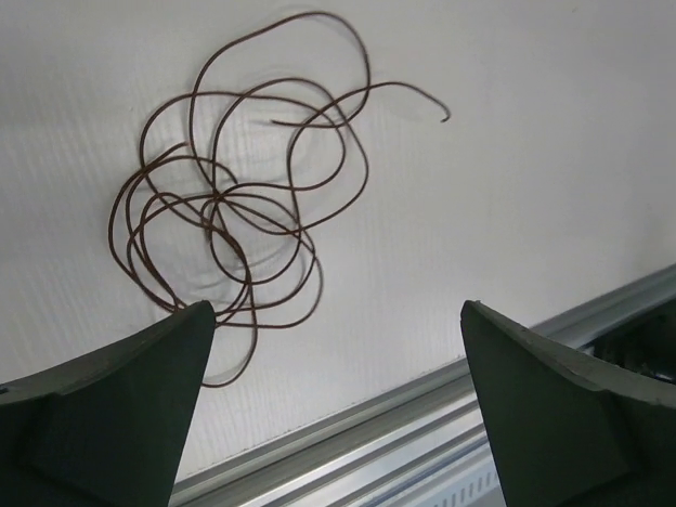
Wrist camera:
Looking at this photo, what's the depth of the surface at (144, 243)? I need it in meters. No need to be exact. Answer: Estimated at 0.21 m.
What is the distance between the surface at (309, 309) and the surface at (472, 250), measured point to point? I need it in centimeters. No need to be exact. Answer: Around 14 cm, point to point.
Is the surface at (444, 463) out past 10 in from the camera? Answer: Yep.
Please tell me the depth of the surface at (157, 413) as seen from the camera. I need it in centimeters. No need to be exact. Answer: That's 10 cm.
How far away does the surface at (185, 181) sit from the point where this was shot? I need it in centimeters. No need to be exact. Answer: It's 22 cm away.
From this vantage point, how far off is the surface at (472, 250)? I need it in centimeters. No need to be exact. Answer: Roughly 33 cm from the viewpoint.
